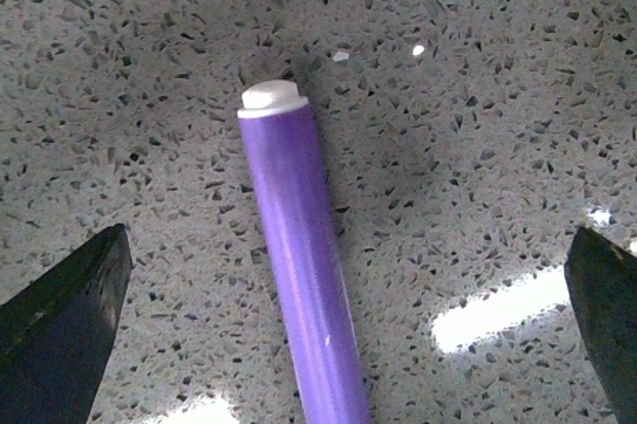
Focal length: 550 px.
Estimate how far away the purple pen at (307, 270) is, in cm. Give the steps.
True size ~ 1.5 cm
Opposite edges: (275, 278), (339, 263)
Apparent size = sqrt((339 - 275)**2 + (278 - 263)**2) = 66 px
Depth = focal length * true size / apparent size = 550 * 1.5 / 66 = 12.5 cm
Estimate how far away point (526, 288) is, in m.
0.134
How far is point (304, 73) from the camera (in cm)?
12.4
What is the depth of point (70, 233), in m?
0.128
